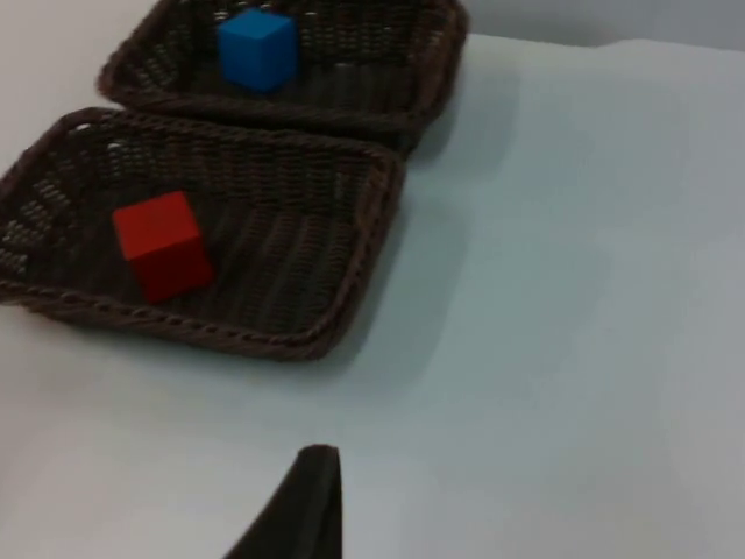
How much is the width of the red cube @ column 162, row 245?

5.0 cm

